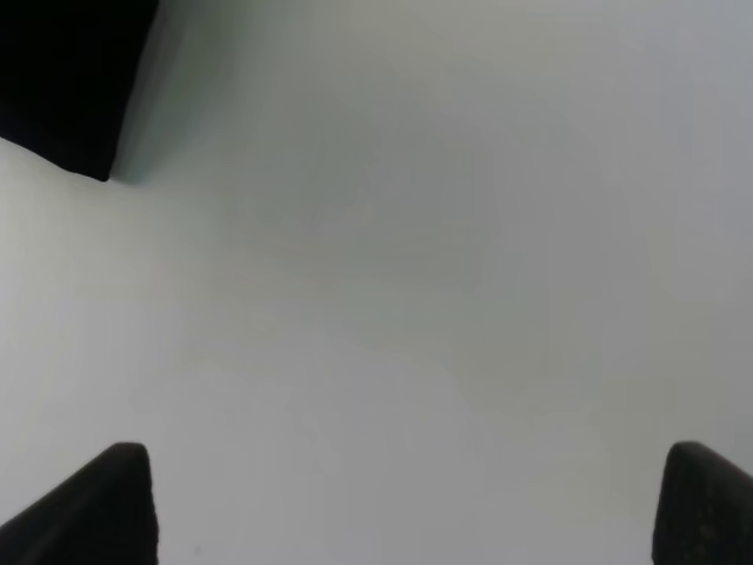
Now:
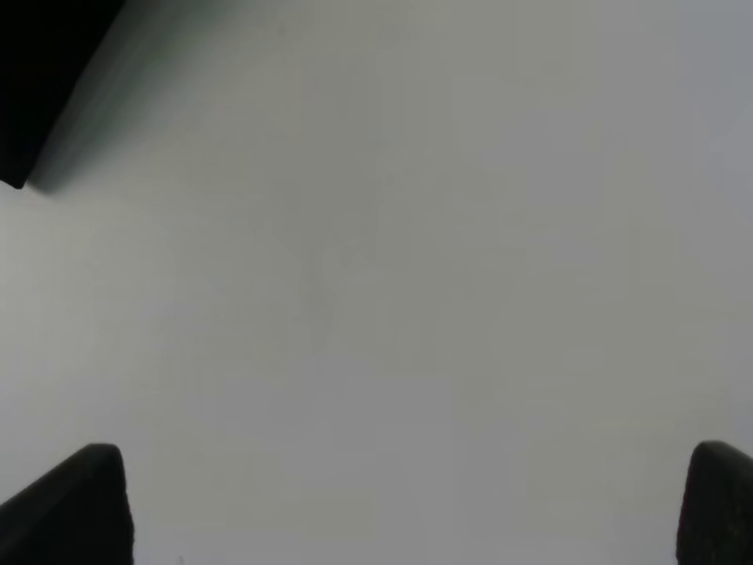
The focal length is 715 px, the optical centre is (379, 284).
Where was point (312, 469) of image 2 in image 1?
[326, 463]
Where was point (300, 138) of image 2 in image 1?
[317, 129]
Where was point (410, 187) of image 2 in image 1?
[429, 182]
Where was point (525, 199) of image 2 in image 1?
[547, 196]
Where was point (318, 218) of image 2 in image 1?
[335, 212]
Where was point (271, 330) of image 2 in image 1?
[286, 325]
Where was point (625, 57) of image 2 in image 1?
[656, 48]
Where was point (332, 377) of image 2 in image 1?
[347, 373]
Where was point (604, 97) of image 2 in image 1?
[632, 90]
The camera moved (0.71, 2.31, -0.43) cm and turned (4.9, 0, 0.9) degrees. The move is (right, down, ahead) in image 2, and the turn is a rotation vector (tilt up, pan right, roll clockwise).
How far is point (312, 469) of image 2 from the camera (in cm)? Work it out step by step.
Same point in image 1: (326, 463)
Lens distortion: small
Without the rotation = (326, 463) rotated by (-4.9, 0, -0.9) degrees = (328, 530)
Disparity in y = 530 − 469 = 61 px
Pixels from centre = 530 − 284 = 246 px
Depth = (focal length × move down − pixels from centre × move ahead) / disparity = (715 × 2.31 − 246 × (-0.43)) / 61 = (1651.65 − (-105.78)) / 61 = 1757.43 / 61 = 28.8 cm
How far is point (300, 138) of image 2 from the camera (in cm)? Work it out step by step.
Same point in image 1: (317, 129)
Lens distortion: small
Without the rotation = (317, 129) rotated by (-4.9, 0, -0.9) degrees = (316, 193)
Disparity in y = 193 − 138 = 55 px
Pixels from centre = 193 − 284 = -91 px
Depth = (focal length × move down − pixels from centre × move ahead) / disparity = (715 × 2.31 − (-91) × (-0.43)) / 55 = (1651.65 − 39.13) / 55 = 1612.52 / 55 = 29.3 cm
